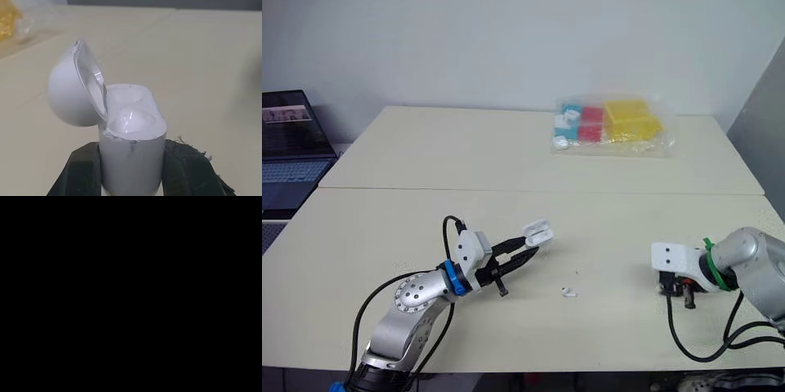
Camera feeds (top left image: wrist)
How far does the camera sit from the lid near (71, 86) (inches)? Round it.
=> 3 in
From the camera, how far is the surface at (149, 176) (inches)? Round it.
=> 3 in
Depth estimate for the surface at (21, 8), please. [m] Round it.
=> 0.54 m
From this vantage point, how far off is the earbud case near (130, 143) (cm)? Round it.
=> 8 cm
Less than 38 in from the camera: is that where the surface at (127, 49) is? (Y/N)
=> Y
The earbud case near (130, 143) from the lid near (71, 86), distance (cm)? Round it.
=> 2 cm
